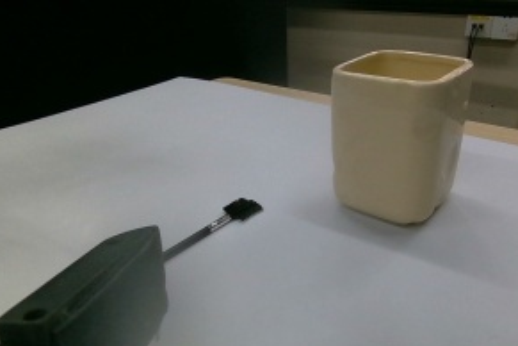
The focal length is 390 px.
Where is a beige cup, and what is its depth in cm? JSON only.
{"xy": [399, 91], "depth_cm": 23.9}
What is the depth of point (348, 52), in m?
1.643
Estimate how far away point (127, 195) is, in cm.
35.4
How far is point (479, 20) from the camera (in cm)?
132.0
